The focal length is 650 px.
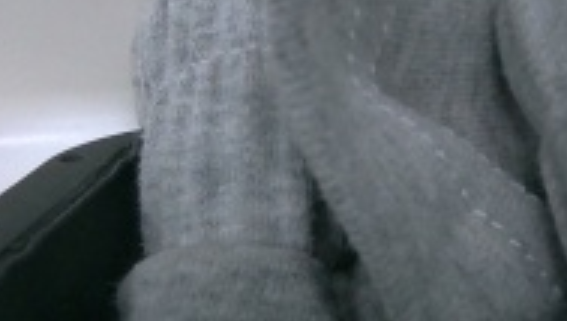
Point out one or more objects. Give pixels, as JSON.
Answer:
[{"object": "bunched grey knitted cloth", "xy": [508, 199]}]

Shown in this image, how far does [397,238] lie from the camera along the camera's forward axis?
2.96 inches

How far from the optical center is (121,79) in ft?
0.463

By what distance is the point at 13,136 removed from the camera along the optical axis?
13.9 cm

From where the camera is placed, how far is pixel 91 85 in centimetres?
14.1
